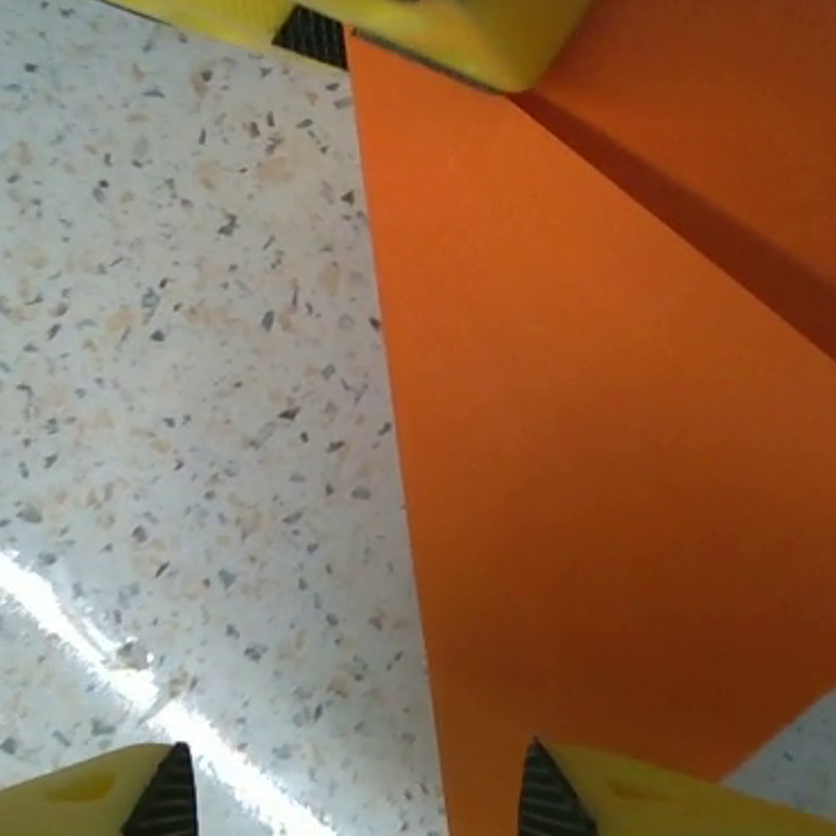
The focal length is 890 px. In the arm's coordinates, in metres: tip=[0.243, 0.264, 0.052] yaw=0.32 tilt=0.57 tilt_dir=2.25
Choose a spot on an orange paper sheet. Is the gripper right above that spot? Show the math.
Orange paper sheet: at (681, 525)
Going straight down, the gripper lands at: (416, 706)
Gap right in the image ≈ 0.036 m
Gap up in the image ≈ 0.027 m
Image right, in the arm's axes = (cos(yaw), sin(yaw)) = (cos(0.32), sin(0.32)) = (0.949, 0.315)
Image up, in the arm's axes = (-sin(yaw), cos(yaw)) = (-0.315, 0.949)
Move = gap right * image right + gap up * image up = 0.036 * (0.949, 0.315) + 0.027 * (-0.315, 0.949) = (0.026, 0.037) m
Target = tip + move = (0.243, 0.264) + (0.026, 0.037) = (0.269, 0.301) m
Distance to move = sqrt(0.026^2 + 0.037^2) = 0.045 m
Lined up (within 0.02 m)? 0.045 >= 0.02, so no
